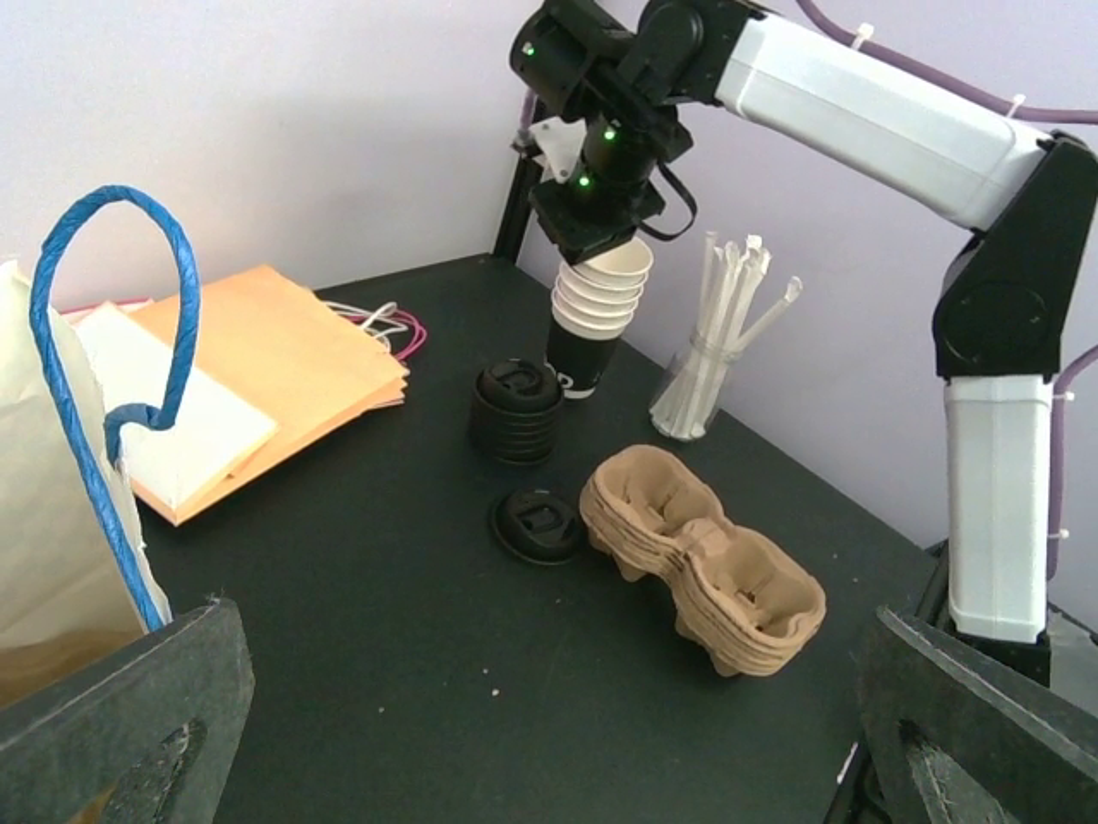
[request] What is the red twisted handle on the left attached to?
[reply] The twisted handle is blue, not red, and it is attached to a paper bag.
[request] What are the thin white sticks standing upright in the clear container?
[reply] Wrapped drinking straws
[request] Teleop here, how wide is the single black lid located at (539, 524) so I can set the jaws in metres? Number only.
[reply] 0.075
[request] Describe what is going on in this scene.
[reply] A robot arm reaches over a dark table toward a stack of paper cups near the back corner. Around it are cup lids, wrapped straws in a clear container, and molded cardboard drink carriers. Flat paper items and a paper bag are on the left, and gripper jaws show at the bottom corners.
